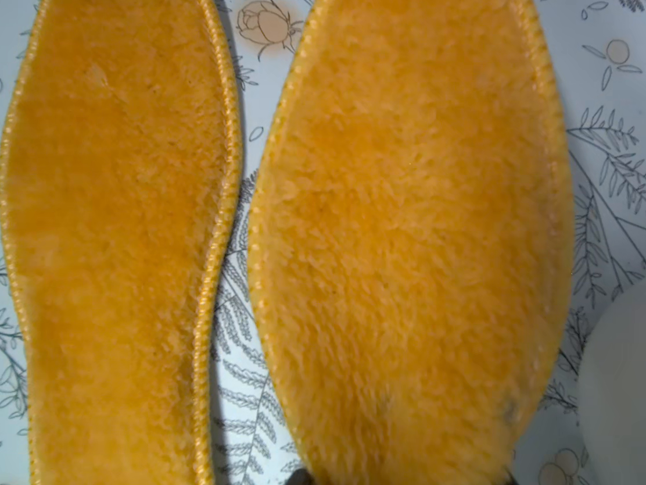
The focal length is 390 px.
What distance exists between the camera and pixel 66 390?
5.40 inches

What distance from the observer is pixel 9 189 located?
0.151 metres

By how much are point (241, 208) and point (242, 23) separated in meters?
0.064

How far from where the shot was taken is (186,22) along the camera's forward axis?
0.151 metres

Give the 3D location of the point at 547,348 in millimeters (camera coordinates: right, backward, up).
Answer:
(50, -79, -22)

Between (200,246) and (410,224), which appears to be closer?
(410,224)

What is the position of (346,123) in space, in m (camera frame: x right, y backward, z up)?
(0.007, -0.099, 0.027)

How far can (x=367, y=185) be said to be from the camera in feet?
0.312

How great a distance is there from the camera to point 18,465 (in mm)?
143

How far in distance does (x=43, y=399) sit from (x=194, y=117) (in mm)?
96

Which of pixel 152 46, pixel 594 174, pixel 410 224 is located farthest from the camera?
pixel 152 46

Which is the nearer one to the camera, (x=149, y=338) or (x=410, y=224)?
(x=410, y=224)

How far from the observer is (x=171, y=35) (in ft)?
0.495

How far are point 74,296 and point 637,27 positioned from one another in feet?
0.721

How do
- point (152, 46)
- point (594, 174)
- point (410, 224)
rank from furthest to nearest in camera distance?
point (152, 46)
point (594, 174)
point (410, 224)

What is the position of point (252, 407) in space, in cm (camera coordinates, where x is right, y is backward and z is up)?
(-2.2, -13.3, -5.1)

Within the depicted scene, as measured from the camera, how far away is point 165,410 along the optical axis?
130 mm

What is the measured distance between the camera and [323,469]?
81mm

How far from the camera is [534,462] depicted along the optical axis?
4.63 inches

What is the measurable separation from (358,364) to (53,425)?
0.355ft

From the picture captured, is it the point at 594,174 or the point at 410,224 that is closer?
the point at 410,224

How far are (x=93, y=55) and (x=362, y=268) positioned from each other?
12.4 centimetres

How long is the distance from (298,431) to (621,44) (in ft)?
0.554
